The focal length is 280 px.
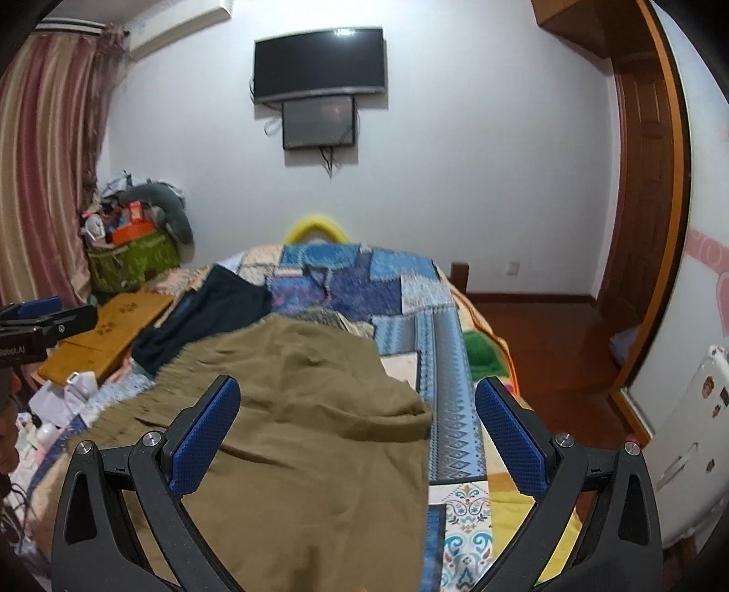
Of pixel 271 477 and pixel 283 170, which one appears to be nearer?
pixel 271 477

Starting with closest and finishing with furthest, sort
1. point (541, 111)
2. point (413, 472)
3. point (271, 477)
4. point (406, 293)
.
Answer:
point (271, 477) < point (413, 472) < point (406, 293) < point (541, 111)

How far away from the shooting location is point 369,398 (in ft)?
1.11

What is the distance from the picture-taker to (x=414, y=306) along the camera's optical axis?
2.032ft

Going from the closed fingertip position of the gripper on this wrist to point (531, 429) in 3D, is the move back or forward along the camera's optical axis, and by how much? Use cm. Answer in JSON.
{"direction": "back", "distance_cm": 5.6}

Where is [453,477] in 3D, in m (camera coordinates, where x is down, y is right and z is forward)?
(0.183, 0.100, 0.239)

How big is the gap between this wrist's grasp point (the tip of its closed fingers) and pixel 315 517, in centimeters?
15.9

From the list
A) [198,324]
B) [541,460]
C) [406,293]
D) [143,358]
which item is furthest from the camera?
[406,293]

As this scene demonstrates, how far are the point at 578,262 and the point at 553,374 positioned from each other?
1022 mm

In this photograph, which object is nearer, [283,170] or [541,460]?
[541,460]

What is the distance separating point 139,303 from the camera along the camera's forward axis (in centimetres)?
76.8

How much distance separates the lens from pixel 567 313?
1617 millimetres

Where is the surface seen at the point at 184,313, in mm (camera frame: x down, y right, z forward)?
(24, -381, 542)

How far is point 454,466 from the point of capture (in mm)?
252

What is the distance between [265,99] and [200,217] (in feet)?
2.78

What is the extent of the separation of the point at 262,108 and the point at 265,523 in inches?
68.28

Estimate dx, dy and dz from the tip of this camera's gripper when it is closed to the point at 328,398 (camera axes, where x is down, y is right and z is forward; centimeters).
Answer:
(8.4, -3.6, 20.9)

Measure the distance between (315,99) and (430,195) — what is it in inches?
32.74

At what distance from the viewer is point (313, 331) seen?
486 millimetres

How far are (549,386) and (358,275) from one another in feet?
3.50

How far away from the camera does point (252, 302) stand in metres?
0.62

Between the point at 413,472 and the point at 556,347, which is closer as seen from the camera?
the point at 413,472

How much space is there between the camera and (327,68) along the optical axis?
1.09 meters

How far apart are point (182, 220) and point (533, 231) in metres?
2.23

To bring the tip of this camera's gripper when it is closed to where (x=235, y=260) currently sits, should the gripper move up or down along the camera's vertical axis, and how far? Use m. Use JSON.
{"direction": "up", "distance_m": 0.175}

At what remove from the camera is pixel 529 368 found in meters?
1.19

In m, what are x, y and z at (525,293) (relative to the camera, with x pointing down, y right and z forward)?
(-0.060, 1.183, 1.722)
